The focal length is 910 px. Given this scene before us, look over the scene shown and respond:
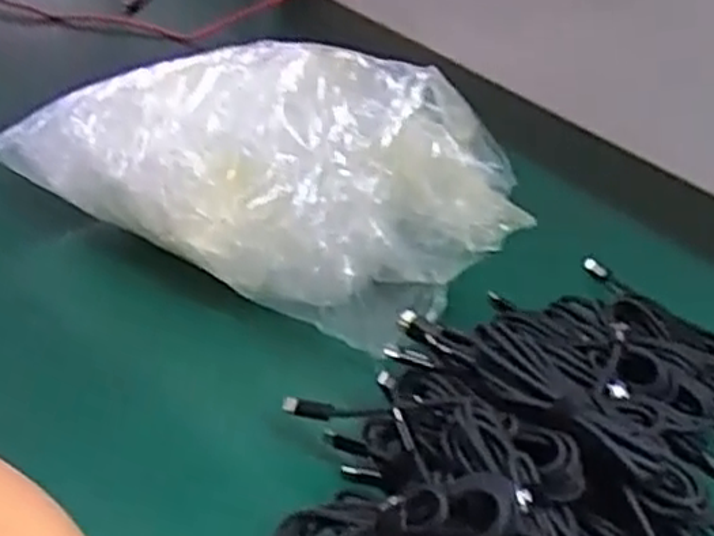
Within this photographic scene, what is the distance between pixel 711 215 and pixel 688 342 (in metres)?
0.331

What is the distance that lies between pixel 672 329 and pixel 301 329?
24.3 centimetres

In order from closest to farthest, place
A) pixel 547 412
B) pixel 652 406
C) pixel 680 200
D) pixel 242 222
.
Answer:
pixel 547 412, pixel 652 406, pixel 242 222, pixel 680 200

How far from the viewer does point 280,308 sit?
1.914ft

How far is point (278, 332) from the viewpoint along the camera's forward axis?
0.589 meters

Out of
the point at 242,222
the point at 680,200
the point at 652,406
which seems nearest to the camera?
the point at 652,406

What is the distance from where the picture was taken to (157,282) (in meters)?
0.639

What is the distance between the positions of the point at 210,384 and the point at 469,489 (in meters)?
0.301

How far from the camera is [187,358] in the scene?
2.115 feet

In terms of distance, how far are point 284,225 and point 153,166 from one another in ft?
0.326

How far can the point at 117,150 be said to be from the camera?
60.2 cm

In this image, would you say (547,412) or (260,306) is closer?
(547,412)

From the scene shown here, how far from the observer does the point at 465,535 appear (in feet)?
1.230

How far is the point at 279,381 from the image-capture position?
58.9 centimetres

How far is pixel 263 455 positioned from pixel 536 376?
0.249 meters

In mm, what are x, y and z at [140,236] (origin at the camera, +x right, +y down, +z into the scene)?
(-148, -22, 631)

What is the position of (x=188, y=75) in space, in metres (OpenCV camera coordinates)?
(-0.112, -0.129, 0.615)

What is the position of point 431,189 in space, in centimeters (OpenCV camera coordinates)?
(4.3, -4.5, 52.1)

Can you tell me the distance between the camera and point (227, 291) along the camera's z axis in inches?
23.36

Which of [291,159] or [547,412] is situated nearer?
[547,412]

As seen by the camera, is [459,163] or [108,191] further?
[108,191]

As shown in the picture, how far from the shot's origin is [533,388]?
0.432 metres

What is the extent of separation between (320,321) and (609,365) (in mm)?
181
